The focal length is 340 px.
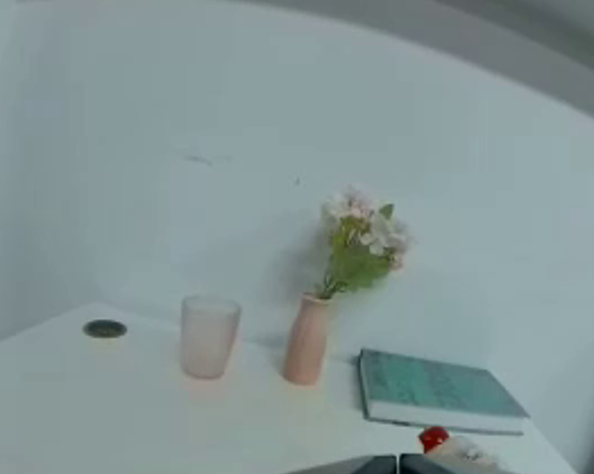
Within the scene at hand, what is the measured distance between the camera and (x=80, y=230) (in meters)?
0.637

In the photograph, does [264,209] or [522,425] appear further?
[264,209]

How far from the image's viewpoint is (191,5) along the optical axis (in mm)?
578

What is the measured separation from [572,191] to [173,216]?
2.340 ft

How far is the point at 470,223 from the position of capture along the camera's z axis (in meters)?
0.525

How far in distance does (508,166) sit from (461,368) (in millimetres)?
369

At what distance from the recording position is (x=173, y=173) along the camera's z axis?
600 millimetres

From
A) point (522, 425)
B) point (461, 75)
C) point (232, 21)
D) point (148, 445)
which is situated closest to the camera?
point (148, 445)

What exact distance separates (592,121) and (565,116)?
0.207 feet

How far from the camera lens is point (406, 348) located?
556mm

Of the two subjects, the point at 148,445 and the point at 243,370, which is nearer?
the point at 148,445

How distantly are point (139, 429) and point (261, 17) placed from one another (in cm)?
62.3

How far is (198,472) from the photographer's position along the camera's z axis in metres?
0.280

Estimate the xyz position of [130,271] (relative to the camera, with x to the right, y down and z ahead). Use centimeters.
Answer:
(-30.7, 5.6, 62.7)

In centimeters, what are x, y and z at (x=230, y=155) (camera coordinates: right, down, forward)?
(-11.3, -13.5, 58.3)

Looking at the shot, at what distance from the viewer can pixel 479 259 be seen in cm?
52.6

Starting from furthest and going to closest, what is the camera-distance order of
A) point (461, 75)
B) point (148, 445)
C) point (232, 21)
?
point (232, 21) > point (461, 75) > point (148, 445)

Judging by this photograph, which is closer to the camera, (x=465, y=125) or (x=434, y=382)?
(x=434, y=382)

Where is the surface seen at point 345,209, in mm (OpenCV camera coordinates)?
(62, -36, 447)

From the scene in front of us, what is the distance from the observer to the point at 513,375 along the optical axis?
1.737ft

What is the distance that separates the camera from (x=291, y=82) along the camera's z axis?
0.559 meters

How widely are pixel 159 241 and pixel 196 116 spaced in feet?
0.723

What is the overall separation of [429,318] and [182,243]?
44.9 cm
